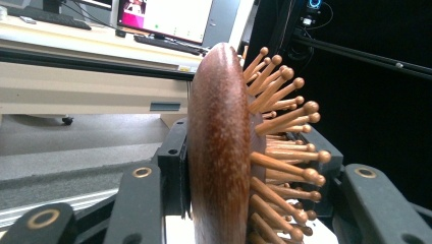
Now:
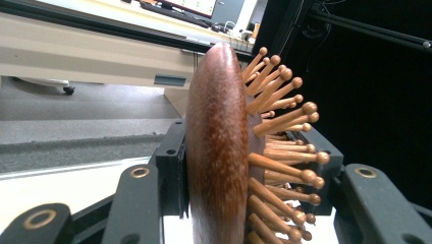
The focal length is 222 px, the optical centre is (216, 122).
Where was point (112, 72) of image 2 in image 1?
[109, 103]
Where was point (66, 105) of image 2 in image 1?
[65, 135]
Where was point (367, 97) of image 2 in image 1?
[353, 113]
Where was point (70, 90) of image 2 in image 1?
[69, 121]
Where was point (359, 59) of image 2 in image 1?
[342, 79]
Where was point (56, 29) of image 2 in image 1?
[55, 68]
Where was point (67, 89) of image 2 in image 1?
[66, 120]
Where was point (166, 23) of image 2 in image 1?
[159, 54]
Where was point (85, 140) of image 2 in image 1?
[84, 170]
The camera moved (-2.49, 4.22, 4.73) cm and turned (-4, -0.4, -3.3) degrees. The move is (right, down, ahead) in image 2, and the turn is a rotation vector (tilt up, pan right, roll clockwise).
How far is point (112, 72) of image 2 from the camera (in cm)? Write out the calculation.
Same point in image 1: (109, 103)
Lens distortion: small
With the camera's turn undone = (109, 103) rotated by (4, 0.4, 3.3) degrees = (112, 81)
Disparity in y = 81 - 72 = 9 px, too small to triangulate
Depth ≈ 122.9 cm
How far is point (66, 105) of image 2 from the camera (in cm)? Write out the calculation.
Same point in image 1: (65, 135)
Lens distortion: small
With the camera's turn undone = (65, 135) rotated by (4, 0.4, 3.3) degrees = (67, 111)
Disparity in y = 111 - 105 = 6 px, too small to triangulate
Depth ≈ 145.8 cm
